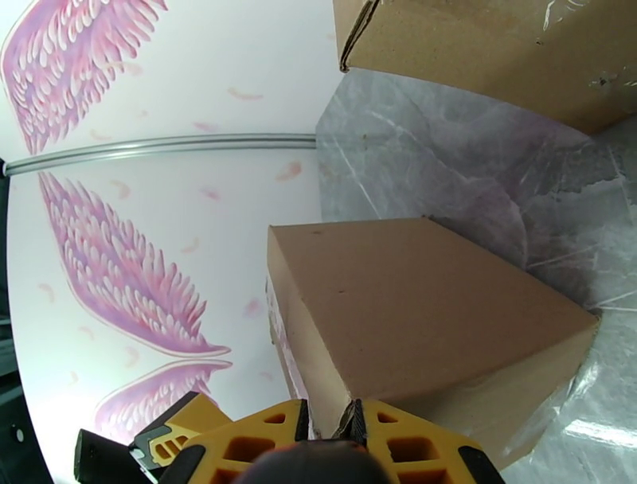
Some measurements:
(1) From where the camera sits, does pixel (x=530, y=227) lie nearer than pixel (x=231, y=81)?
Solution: Yep
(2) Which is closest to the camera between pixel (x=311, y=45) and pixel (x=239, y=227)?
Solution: Pixel (x=311, y=45)
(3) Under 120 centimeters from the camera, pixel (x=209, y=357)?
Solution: Yep
